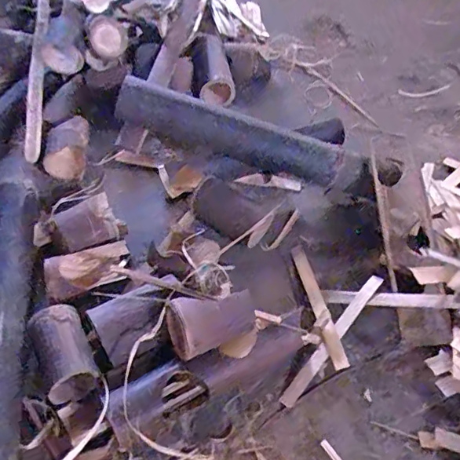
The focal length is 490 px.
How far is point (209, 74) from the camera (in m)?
1.012
